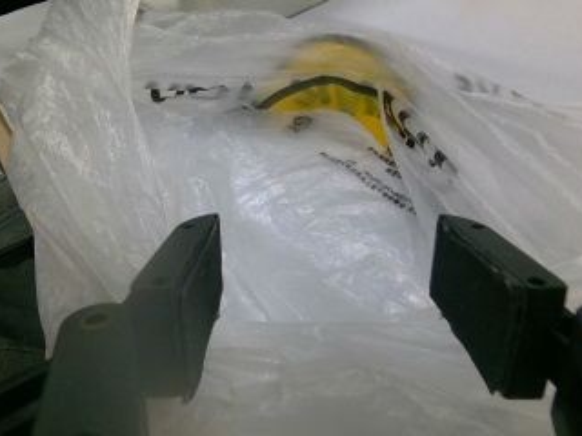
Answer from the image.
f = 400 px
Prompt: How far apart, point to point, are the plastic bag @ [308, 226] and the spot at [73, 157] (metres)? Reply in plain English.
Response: distance from the plastic bag @ [308, 226] to the spot at [73, 157] is roughly 0.106 metres

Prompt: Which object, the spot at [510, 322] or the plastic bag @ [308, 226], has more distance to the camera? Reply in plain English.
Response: Comparing the spot at [510, 322] with the plastic bag @ [308, 226], the object at greater depth is the plastic bag @ [308, 226].

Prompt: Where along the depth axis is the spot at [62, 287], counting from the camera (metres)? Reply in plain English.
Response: In camera coordinates, the spot at [62, 287] has a depth of 0.145 metres.

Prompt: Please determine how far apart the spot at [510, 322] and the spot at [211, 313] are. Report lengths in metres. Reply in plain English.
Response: The distance of the spot at [510, 322] from the spot at [211, 313] is about 0.062 metres.

